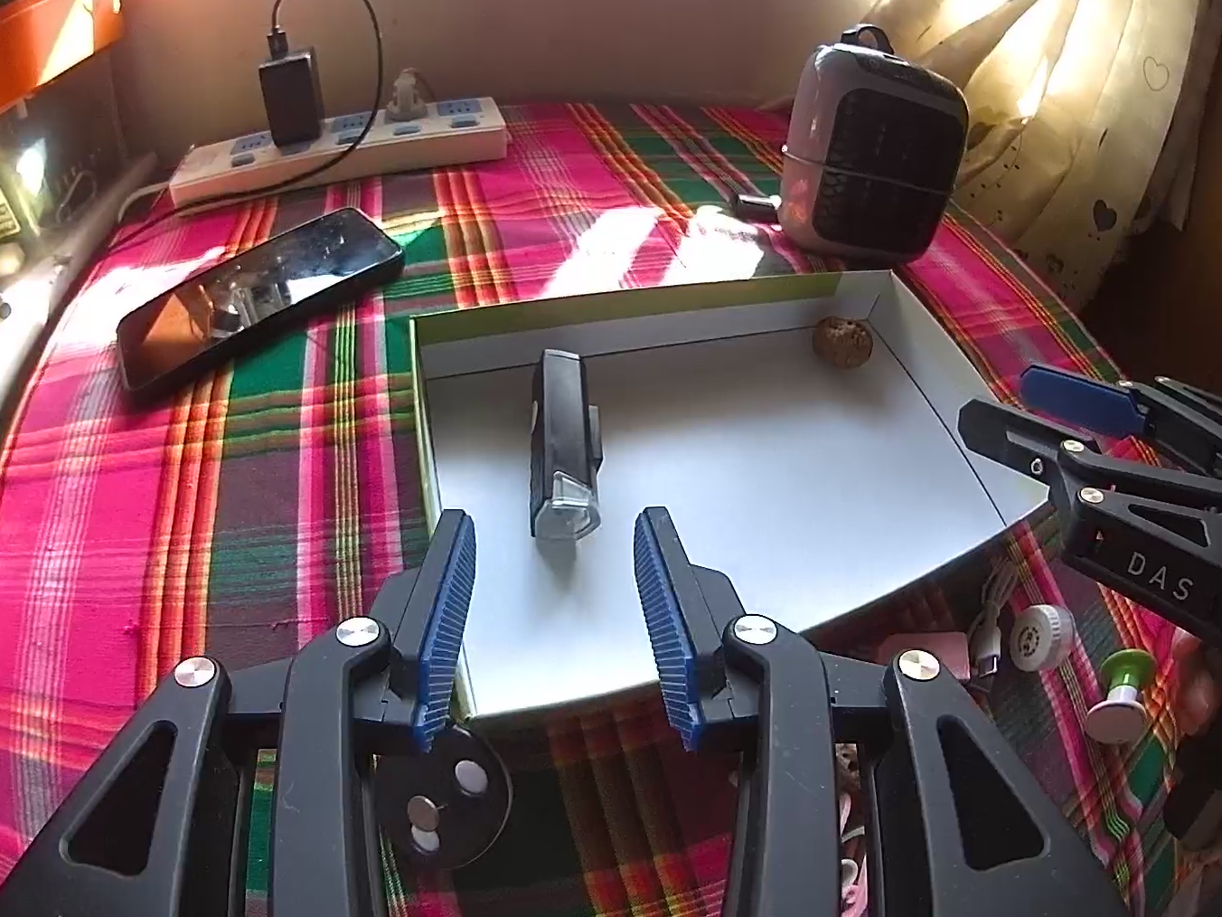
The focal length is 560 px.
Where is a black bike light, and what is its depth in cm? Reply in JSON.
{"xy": [564, 454], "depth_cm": 17.8}
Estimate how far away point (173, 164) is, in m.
0.444
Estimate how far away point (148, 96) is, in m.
0.387
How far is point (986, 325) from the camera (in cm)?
28.9
